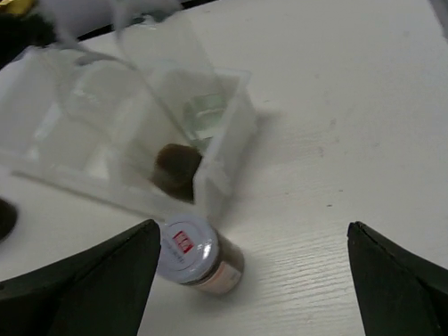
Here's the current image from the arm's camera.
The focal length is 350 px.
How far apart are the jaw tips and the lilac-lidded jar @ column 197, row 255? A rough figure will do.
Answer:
About 16 cm
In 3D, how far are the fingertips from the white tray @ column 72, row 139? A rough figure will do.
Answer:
About 42 cm
